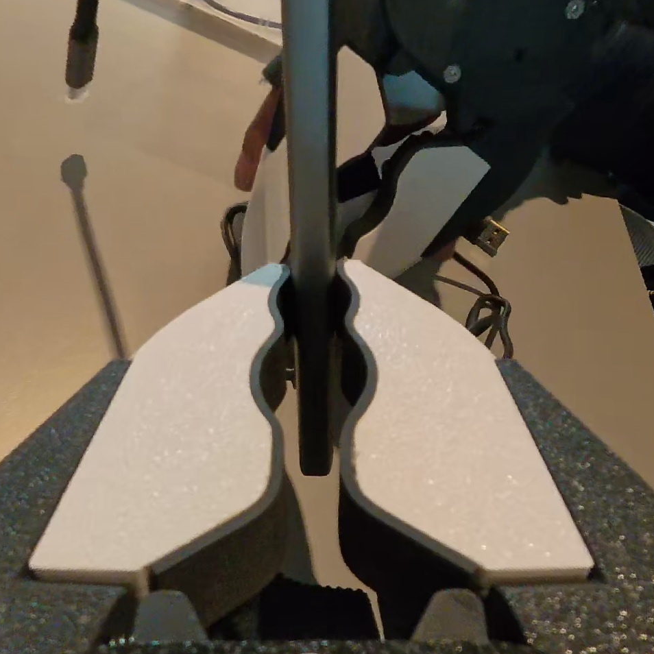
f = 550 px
(1) which of the surface at (245, 154) and the grey hub at (308, 115) does the camera see from farther away
Return JSON.
Solution: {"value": "surface at (245, 154)"}
(2) between the surface at (586, 417) and the surface at (50, 241) which is further from camera
Return JSON.
Solution: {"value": "surface at (586, 417)"}
(3) distance camera the surface at (437, 379)
Use millimeters. Return JSON.
Solution: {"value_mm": 90}
